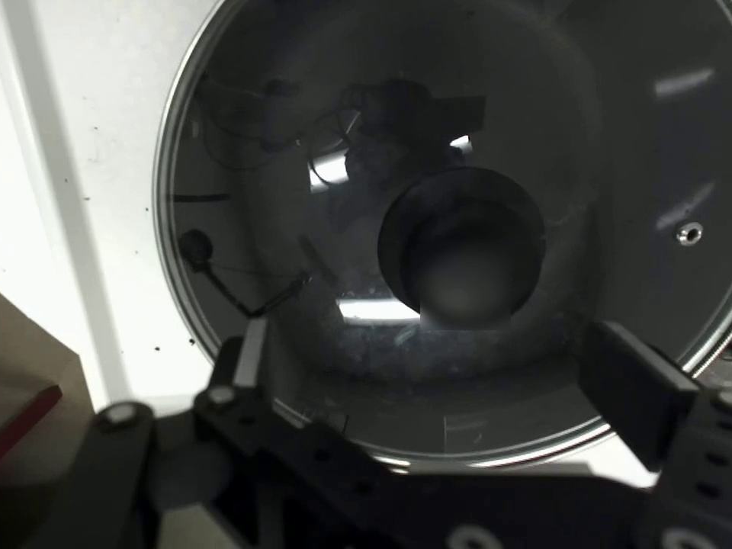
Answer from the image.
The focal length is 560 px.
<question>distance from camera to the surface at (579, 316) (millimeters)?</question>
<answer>approximately 338 millimeters</answer>
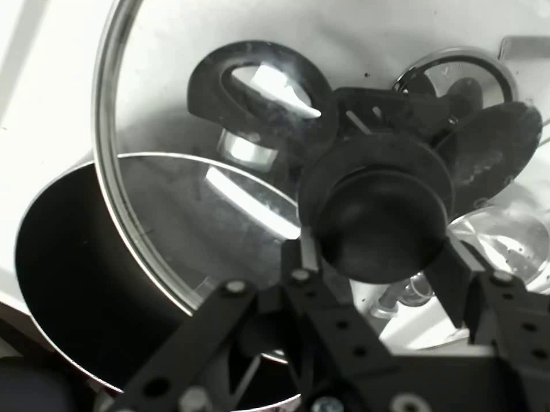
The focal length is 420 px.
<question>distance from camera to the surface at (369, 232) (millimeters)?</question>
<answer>approximately 150 millimeters</answer>
